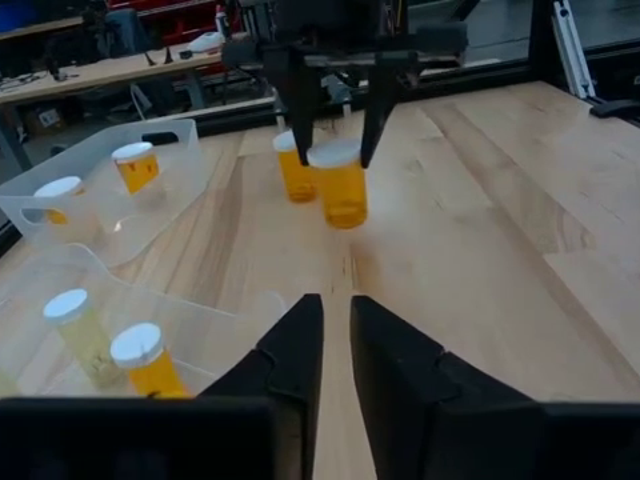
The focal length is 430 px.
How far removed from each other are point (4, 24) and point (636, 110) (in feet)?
14.341

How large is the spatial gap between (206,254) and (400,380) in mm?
357

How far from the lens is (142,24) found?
3373 mm

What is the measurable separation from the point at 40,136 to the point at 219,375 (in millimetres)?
4125

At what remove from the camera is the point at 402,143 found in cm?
56.5

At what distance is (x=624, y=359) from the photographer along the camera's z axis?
0.814ft

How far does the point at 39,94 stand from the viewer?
2106 mm

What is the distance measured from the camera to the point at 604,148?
467mm

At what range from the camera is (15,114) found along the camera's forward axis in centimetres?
337.0

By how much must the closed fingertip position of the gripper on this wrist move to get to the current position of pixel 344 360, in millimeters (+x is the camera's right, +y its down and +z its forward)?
(10, 57, 165)

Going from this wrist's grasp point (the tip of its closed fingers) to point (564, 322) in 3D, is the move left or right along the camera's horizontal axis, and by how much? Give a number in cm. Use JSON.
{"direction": "right", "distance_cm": 14.8}

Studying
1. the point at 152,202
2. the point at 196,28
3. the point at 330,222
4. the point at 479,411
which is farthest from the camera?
the point at 196,28

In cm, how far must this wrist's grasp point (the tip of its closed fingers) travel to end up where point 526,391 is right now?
17.9

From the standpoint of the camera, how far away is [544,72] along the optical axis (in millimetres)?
681

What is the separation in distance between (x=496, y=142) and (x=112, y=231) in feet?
1.477

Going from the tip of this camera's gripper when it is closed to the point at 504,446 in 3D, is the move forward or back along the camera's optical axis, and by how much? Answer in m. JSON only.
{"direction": "back", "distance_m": 0.067}

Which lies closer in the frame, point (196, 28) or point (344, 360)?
point (344, 360)

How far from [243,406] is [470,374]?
4.4 cm

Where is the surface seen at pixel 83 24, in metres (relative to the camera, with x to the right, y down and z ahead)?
(-1.726, -1.568, 3.065)

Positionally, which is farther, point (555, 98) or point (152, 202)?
point (555, 98)

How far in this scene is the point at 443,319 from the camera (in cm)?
29.3

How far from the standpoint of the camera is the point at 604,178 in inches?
16.41

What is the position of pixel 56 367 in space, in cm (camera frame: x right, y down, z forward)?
(-19.2, 9.3, 30.3)

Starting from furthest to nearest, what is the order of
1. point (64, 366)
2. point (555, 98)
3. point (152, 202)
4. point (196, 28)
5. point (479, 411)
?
1. point (196, 28)
2. point (555, 98)
3. point (152, 202)
4. point (64, 366)
5. point (479, 411)

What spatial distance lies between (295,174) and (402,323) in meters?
0.374

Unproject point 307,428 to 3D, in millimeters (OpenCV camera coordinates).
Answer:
(-2, 29, 66)

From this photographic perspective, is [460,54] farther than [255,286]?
No
